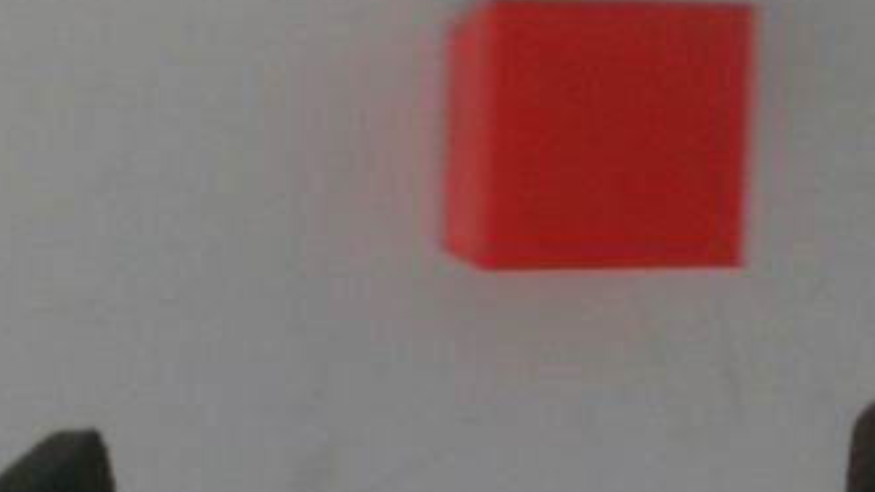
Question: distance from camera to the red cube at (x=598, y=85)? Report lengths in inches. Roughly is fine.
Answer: 9 in.

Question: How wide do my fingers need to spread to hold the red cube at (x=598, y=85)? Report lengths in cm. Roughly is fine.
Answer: It measures about 6 cm.

